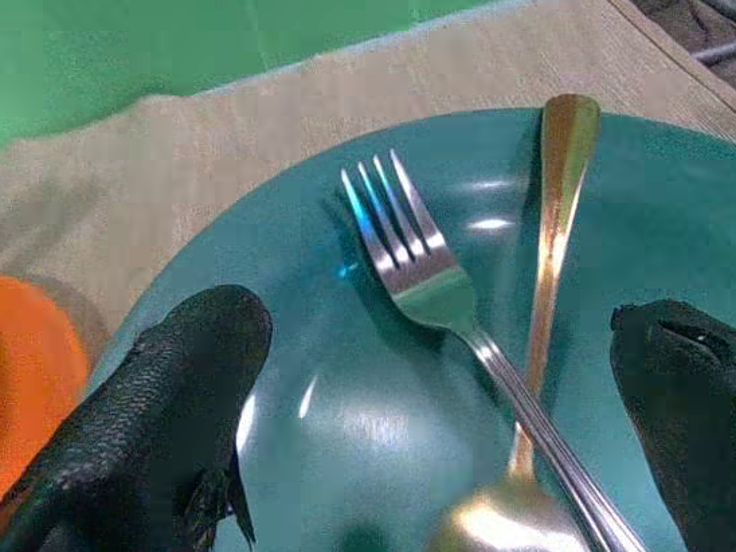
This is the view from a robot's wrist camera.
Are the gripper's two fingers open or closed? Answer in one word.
Open
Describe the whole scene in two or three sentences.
A silver fork and a gold spoon lie across each other on a teal plate, which rests on a beige cloth. Two dark gripper fingers reach in from the left and right, and part of an orange round object shows at the left edge. A bright green surface is visible at the top left.
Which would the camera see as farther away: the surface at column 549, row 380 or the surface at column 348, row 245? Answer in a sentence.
In this photo, of the surface at column 549, row 380 and the surface at column 348, row 245, the more distant one is the surface at column 348, row 245.
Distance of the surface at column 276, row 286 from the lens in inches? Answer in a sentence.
Along the camera's viewing axis, the surface at column 276, row 286 is 6.6 inches out.
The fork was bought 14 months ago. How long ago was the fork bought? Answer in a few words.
14 months ago
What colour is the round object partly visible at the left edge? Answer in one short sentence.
It is orange.
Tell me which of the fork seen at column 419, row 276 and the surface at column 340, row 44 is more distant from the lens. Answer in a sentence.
Out of the fork seen at column 419, row 276 and the surface at column 340, row 44, the one further from the camera is the surface at column 340, row 44.
